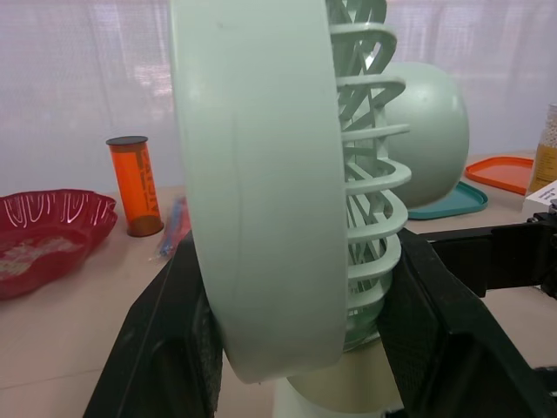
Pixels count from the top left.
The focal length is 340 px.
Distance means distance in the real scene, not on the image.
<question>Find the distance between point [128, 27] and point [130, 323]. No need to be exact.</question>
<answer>68 centimeters</answer>
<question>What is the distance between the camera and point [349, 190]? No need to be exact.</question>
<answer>6 centimeters</answer>
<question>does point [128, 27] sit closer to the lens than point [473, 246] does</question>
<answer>No</answer>
